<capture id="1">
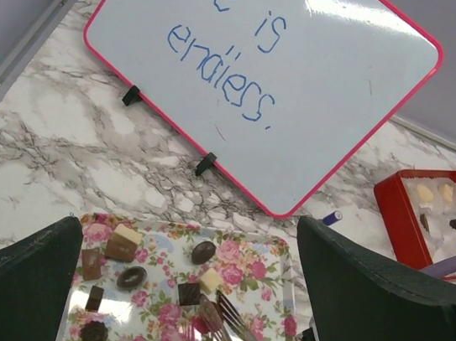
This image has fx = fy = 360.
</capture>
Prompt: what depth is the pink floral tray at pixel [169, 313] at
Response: approx. 17.2 inches

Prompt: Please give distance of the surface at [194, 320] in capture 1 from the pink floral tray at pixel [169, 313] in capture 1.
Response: approx. 1.3 inches

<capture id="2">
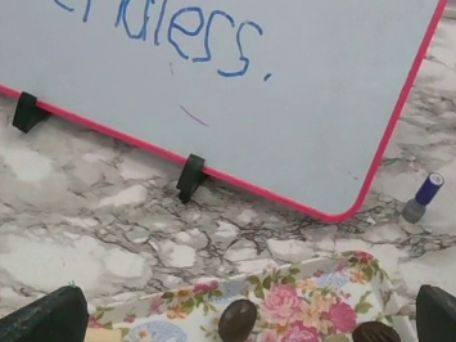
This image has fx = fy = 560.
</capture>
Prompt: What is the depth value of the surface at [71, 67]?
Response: approx. 19.1 inches

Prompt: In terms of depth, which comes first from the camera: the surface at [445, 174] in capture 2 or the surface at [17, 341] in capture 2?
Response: the surface at [17, 341] in capture 2

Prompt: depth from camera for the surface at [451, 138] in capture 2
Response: approx. 22.3 inches

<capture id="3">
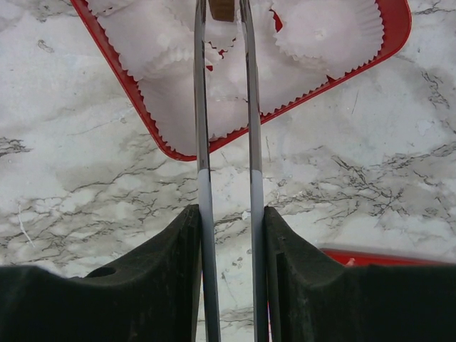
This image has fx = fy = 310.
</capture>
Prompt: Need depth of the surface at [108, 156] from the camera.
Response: approx. 10.4 inches

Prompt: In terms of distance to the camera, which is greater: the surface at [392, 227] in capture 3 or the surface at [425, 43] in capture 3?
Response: the surface at [392, 227] in capture 3

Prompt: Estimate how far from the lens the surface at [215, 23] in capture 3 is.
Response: approx. 8.9 inches

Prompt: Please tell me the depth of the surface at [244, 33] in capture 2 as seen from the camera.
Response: approx. 17.6 inches

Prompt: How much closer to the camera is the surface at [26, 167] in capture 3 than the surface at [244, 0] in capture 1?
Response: 9.0 inches

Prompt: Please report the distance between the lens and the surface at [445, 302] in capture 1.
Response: approx. 2.5 inches

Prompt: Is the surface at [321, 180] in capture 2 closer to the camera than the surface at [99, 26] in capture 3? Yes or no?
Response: no

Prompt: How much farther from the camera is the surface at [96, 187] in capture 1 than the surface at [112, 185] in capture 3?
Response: 8.2 inches

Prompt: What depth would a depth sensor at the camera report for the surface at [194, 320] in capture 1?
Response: approx. 17.4 inches

